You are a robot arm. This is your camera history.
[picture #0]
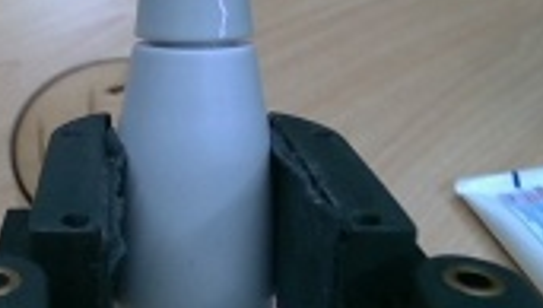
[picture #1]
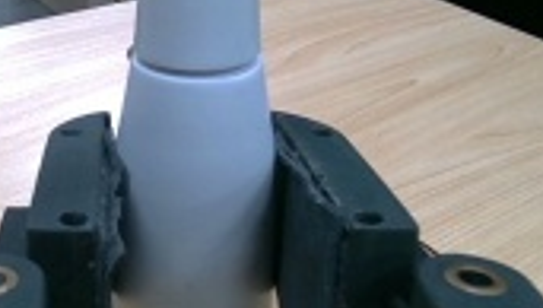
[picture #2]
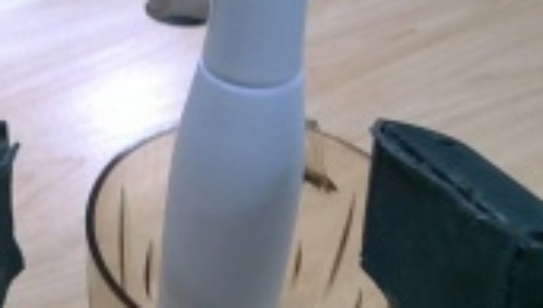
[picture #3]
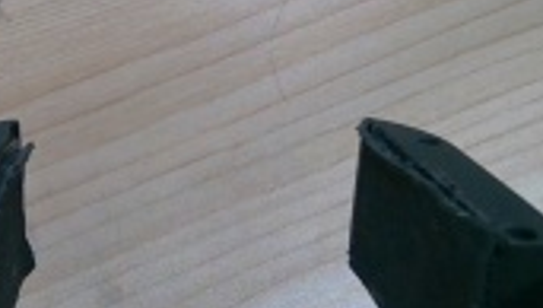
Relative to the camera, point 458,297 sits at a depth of 83 millimetres.
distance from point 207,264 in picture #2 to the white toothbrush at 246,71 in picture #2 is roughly 43 millimetres
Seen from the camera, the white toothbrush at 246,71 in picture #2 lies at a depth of 127 millimetres.
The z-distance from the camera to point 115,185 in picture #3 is 167 millimetres.
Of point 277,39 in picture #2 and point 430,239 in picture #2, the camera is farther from point 277,39 in picture #2.
